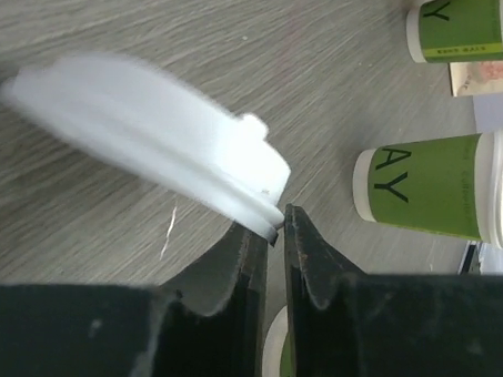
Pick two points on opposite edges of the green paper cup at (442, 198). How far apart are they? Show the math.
Actual size ≈ 7.0 cm
Edge pixels: (436, 140), (447, 234)
Apparent size = √((447 - 436)² + (234 - 140)²) = 95 px
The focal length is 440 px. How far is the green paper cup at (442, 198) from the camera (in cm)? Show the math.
Depth = focal length × actual size / apparent size = 440 × 7.0 / 95 = 32.4 cm
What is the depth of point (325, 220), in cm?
31.3
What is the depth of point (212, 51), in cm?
21.9
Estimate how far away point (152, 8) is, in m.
0.189
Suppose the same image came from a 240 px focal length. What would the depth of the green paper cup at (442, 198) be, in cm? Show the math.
Depth = focal length × actual size / apparent size = 240 × 7.0 / 95 = 17.7 cm
